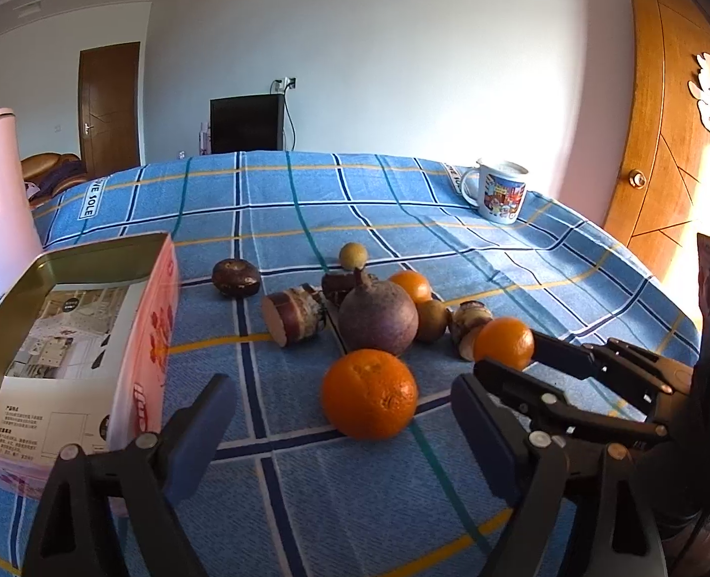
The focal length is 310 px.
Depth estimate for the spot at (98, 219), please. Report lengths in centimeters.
Approximately 30 cm.

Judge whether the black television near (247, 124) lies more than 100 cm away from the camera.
Yep.

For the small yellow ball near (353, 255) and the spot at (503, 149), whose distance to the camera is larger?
The spot at (503, 149).

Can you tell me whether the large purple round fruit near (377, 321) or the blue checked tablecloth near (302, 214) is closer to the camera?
The large purple round fruit.

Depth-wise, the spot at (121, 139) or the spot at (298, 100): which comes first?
The spot at (298, 100).

